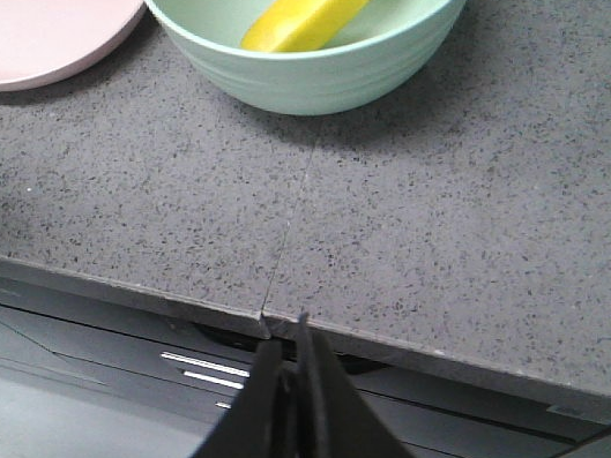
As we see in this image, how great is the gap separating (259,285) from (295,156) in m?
0.09

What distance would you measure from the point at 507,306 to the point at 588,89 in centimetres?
15.8

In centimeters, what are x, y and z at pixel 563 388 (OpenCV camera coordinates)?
(12.5, 7.8, 28.4)

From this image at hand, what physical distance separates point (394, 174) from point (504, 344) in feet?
0.38

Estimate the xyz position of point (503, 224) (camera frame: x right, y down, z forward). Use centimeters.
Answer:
(11.1, -0.3, 32.5)

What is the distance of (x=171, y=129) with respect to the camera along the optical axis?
15.00 inches

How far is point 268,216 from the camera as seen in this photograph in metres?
0.34

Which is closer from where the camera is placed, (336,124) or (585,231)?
(585,231)

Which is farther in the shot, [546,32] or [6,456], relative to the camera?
[6,456]

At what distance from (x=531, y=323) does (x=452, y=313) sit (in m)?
0.04

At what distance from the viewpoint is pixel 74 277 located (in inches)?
13.23

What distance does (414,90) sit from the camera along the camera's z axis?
0.38m

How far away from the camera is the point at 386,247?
32.5 cm

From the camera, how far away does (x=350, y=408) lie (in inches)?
3.35

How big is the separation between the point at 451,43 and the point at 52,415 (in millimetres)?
1115

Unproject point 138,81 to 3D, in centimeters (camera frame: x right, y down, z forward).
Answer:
(-12.0, -10.6, 40.5)

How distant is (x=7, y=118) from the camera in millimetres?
401

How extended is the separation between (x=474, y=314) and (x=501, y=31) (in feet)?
0.68

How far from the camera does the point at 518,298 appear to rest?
304mm

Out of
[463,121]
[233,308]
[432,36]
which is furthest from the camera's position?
[463,121]

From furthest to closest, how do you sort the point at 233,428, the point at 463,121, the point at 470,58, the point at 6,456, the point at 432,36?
the point at 6,456 > the point at 470,58 > the point at 463,121 > the point at 432,36 > the point at 233,428

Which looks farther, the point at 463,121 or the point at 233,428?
the point at 463,121

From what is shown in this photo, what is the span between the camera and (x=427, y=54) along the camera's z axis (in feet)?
1.04
